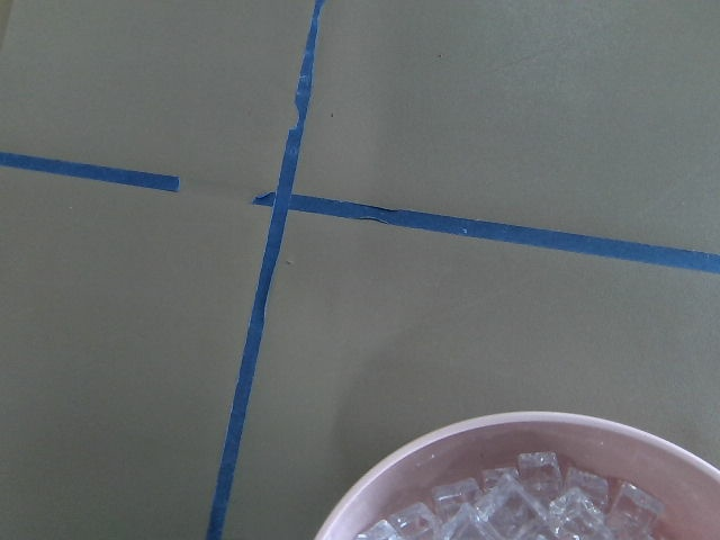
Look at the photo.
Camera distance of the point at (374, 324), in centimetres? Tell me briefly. Looking through the camera, the point at (374, 324) is about 30.8 centimetres away.
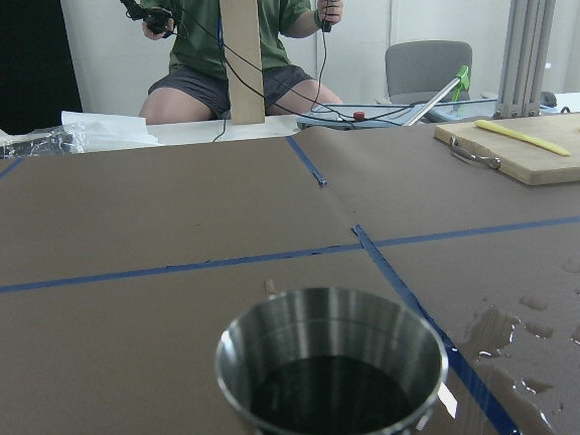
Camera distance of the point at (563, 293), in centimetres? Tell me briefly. Looking through the camera, the point at (563, 293) is about 31.8 centimetres away.
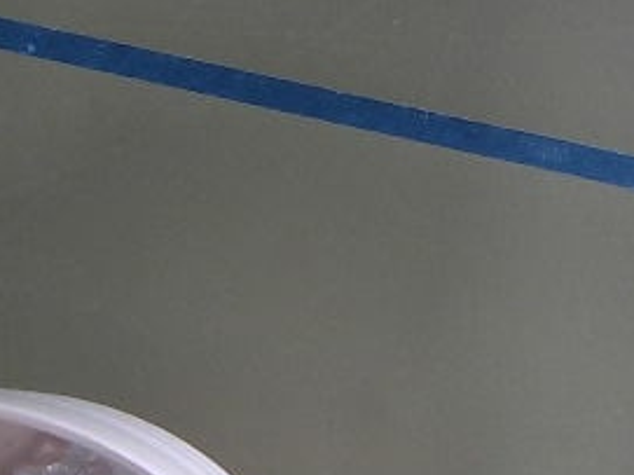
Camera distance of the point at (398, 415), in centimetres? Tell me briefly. Looking through the camera, the point at (398, 415) is about 34.6 centimetres away.
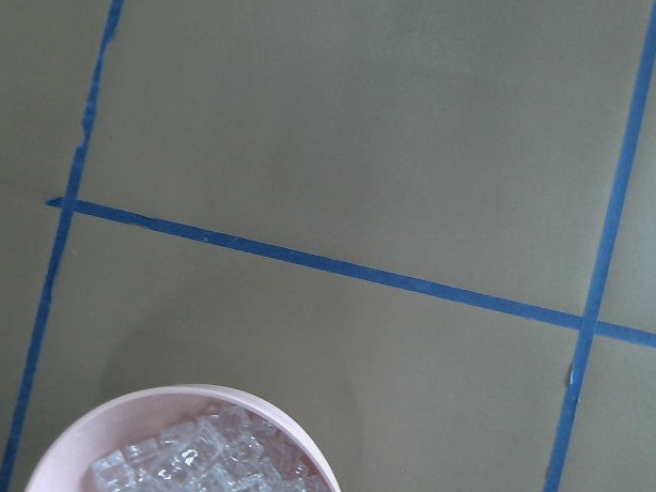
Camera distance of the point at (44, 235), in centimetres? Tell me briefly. Looking through the camera, the point at (44, 235) is about 39.3 centimetres away.
